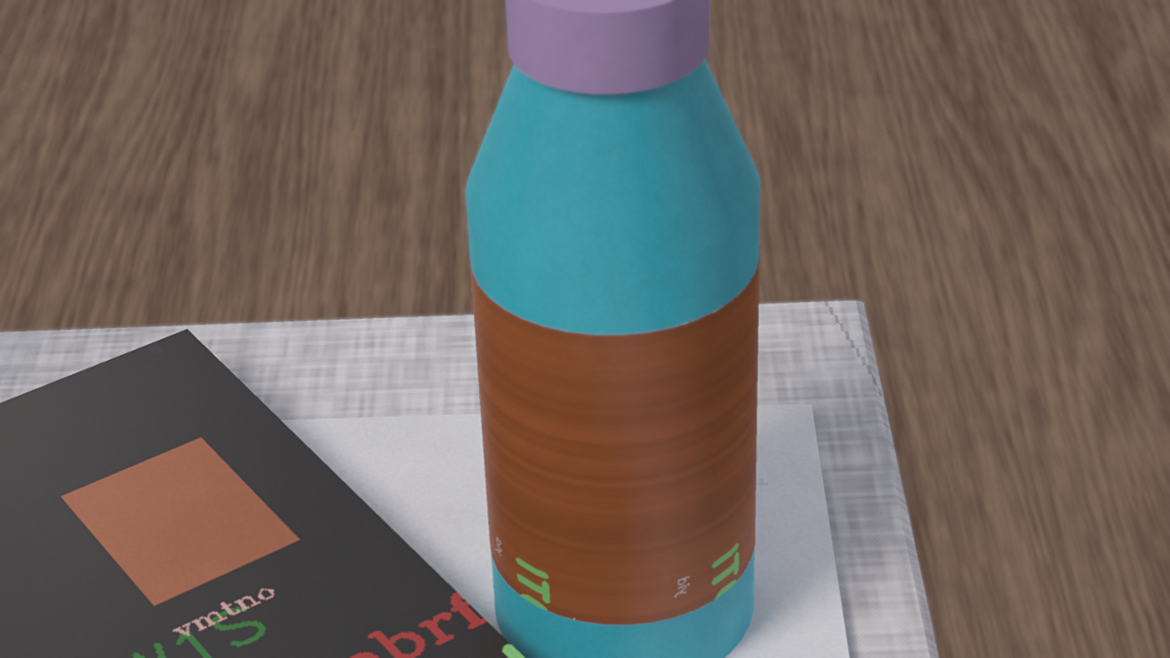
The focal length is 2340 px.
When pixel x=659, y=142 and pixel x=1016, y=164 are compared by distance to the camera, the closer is pixel x=659, y=142.
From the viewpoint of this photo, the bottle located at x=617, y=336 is 35.0 centimeters away.
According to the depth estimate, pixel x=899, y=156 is 200.6 centimeters from the camera.
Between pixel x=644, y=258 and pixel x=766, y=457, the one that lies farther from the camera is pixel x=766, y=457.
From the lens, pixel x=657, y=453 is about 36.4 centimeters away.
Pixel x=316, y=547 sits 40.6 centimeters from the camera.
